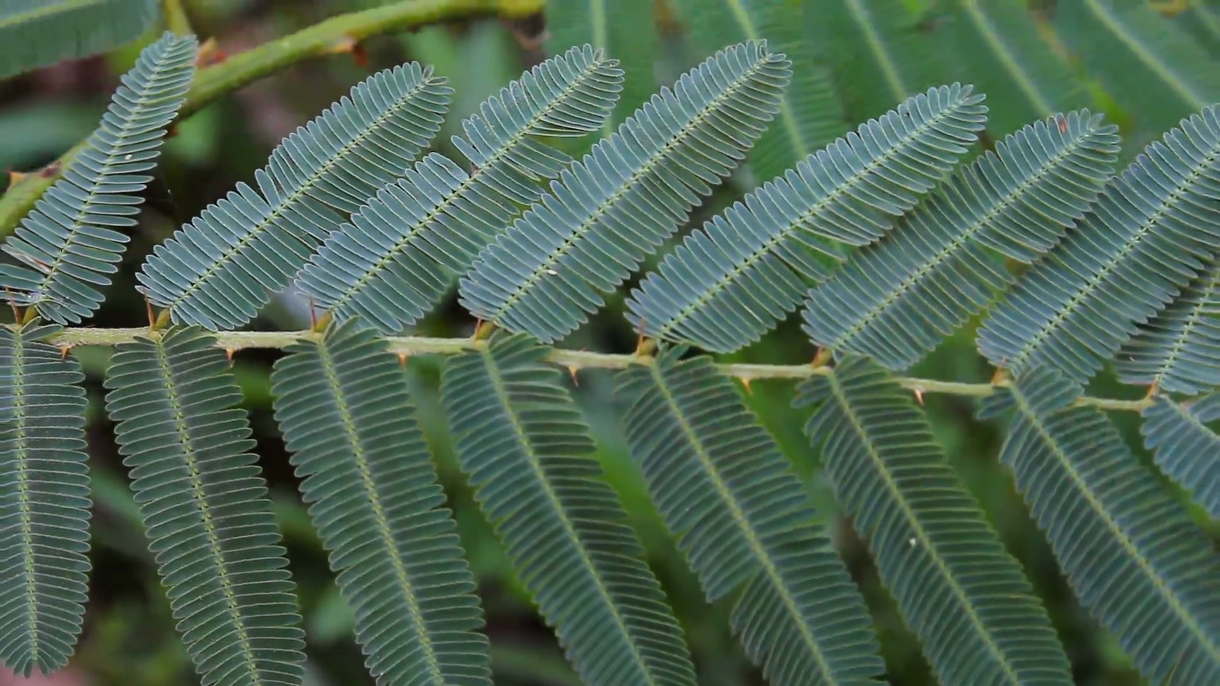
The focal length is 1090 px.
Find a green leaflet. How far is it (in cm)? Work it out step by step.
Position in the image: (803, 223)
Opposite edges: (647, 333), (981, 96)
Size in pixels = √((981 − 647)² + (333 − 96)²) = 410 px
Physical size ≈ 4.2 cm
Depth = focal length × physical size / size in pixels = 1090 × 4.2 / 410 = 11.2 cm
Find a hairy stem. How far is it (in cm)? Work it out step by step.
Position in the image: (562, 354)
Opposite edges: (66, 328), (1142, 405)
Size in pixels = √((1142 − 66)² + (405 − 328)²) = 1079 px
Physical size ≈ 11.2 cm
Depth = focal length × physical size / size in pixels = 1090 × 11.2 / 1079 = 11.3 cm
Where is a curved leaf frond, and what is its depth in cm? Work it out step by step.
Position in the image: (381, 509)
Opposite edges: (319, 341), (447, 685)
Size in pixels = √((447 − 319)² + (685 − 341)²) = 367 px
Physical size ≈ 3.6 cm
Depth = focal length × physical size / size in pixels = 1090 × 3.6 / 367 = 10.7 cm
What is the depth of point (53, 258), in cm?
11.3
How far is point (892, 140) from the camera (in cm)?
11.2
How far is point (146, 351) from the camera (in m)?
0.110
